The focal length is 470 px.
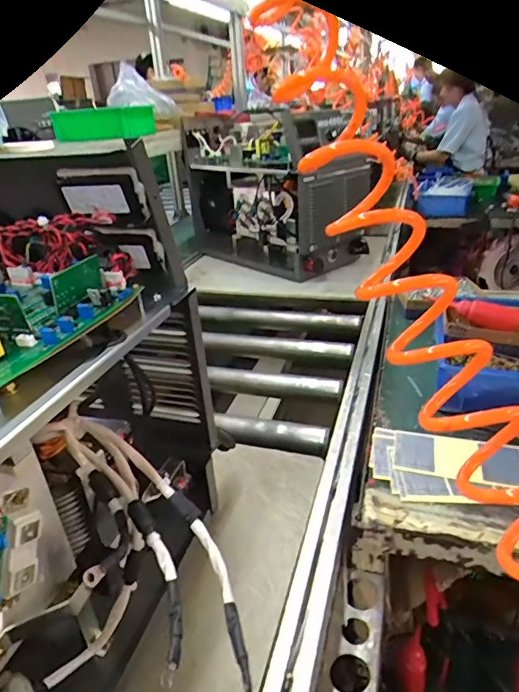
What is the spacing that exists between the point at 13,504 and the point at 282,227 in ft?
3.849

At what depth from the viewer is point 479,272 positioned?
2.408 m

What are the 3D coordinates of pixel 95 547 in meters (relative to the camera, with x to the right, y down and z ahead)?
(-0.146, 0.180, 0.415)

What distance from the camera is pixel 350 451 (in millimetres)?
690

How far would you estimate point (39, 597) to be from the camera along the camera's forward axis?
1.324 feet

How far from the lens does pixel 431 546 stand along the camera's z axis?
0.531 metres

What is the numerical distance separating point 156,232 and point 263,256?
115.4cm

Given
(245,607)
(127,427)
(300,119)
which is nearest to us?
(245,607)

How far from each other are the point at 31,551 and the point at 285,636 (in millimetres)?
252

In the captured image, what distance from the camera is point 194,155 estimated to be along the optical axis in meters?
1.541

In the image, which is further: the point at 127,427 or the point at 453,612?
the point at 453,612

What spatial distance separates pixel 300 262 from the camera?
4.715 ft

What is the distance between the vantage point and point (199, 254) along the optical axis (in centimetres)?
174.4

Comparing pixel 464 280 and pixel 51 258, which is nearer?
pixel 51 258

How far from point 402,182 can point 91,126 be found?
5.070 ft

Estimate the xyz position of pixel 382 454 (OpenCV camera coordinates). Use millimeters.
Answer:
(170, 149, 643)

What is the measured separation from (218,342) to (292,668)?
0.783 m

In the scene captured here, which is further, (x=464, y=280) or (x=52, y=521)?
(x=464, y=280)

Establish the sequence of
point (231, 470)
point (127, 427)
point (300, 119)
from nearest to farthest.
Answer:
point (127, 427) → point (231, 470) → point (300, 119)

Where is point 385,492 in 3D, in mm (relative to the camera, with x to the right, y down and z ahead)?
(159, 186, 589)

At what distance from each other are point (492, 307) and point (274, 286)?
2.163 feet

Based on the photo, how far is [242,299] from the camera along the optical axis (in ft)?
4.572

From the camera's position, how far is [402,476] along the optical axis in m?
0.611
